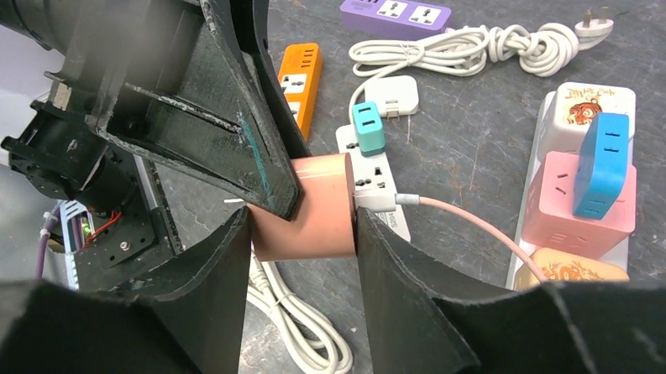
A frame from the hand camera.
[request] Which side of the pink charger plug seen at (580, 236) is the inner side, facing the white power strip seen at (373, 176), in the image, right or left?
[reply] left
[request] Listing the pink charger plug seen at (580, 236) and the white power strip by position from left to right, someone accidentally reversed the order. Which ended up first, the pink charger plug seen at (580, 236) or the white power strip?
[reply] the pink charger plug
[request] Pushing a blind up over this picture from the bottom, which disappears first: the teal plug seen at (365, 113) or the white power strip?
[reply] the white power strip
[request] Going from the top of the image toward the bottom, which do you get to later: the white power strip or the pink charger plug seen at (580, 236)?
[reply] the pink charger plug
